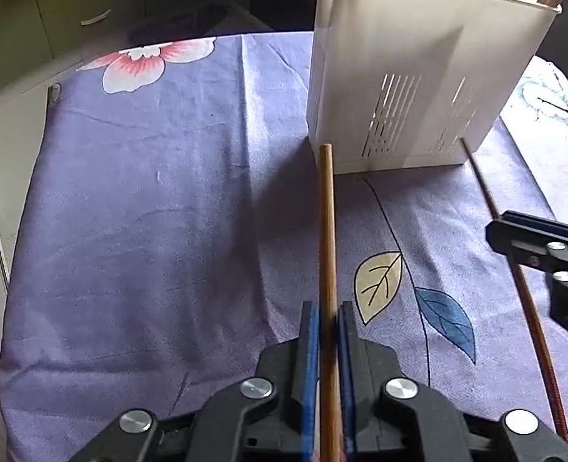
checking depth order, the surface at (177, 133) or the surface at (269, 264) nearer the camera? the surface at (269, 264)
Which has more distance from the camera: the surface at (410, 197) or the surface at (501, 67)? the surface at (410, 197)
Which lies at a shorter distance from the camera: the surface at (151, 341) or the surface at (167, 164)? the surface at (151, 341)
